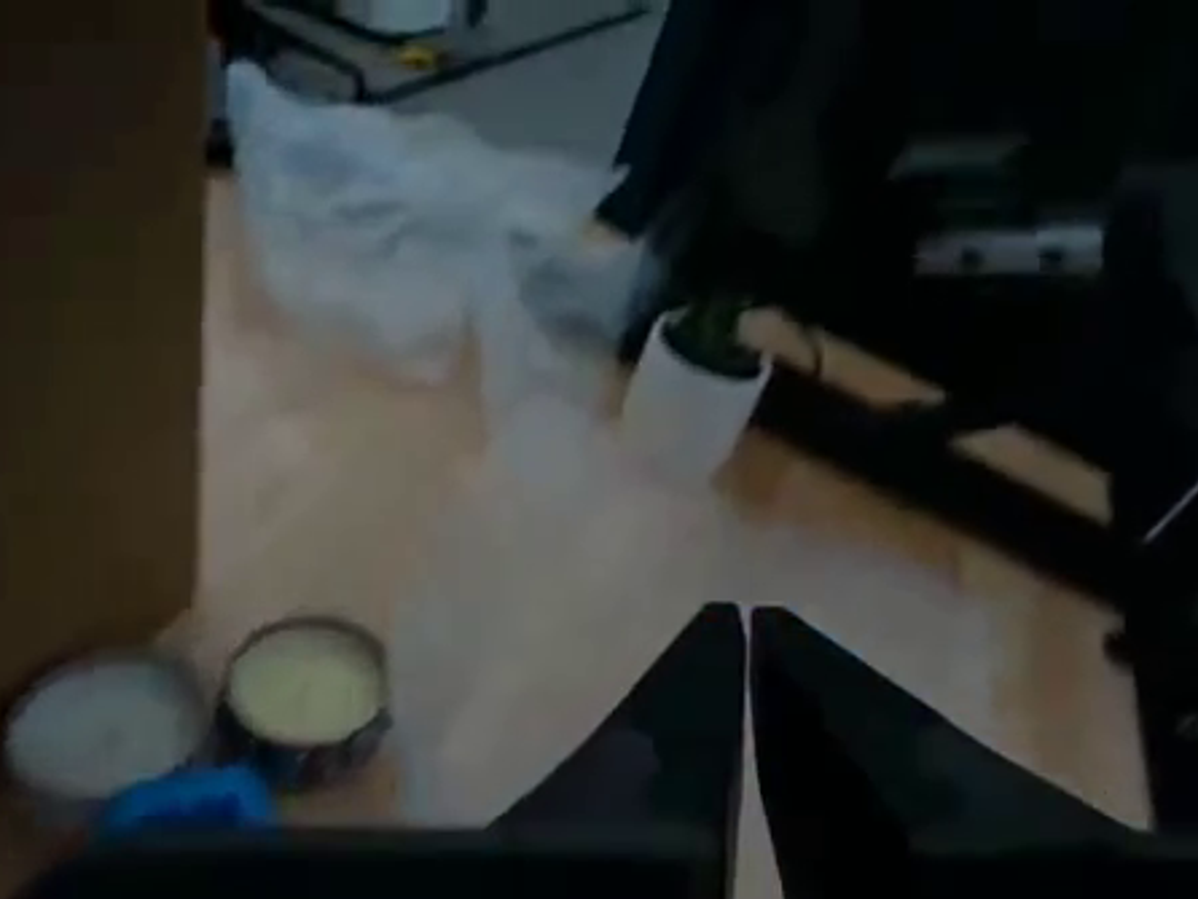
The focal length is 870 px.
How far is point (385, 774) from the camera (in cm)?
34.1
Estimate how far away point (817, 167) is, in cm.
52.7
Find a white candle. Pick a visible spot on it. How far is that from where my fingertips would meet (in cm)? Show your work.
Where the fingertips would meet: pixel (739, 642), depth ≈ 11.0 cm
White candle: pixel (304, 696), depth ≈ 31.7 cm
Ahead = object depth - fingertip depth = 31.7 - 11.0 = 20.7 cm
Right of the fingertips ≈ -14.0 cm
Down from the fingertips ≈ 5.6 cm
Distance = √(ahead² + right² + down²) = √(20.7² + (-14.0)² + 5.6²) = 25.6 cm
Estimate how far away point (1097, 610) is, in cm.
58.4
